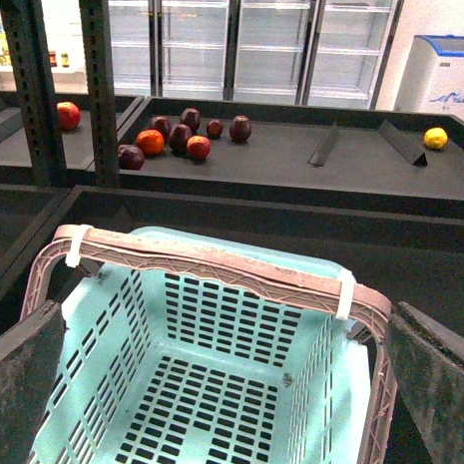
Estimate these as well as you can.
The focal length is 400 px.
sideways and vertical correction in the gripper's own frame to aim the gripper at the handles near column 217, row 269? In the end effector's frame, pointing the fingers straight at the handles near column 217, row 269 calls for a shift of 1 cm to the right and 10 cm down.
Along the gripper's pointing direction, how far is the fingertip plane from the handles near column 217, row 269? In the gripper's forward direction, the gap from the tips to the handles near column 217, row 269 measures 16 cm.
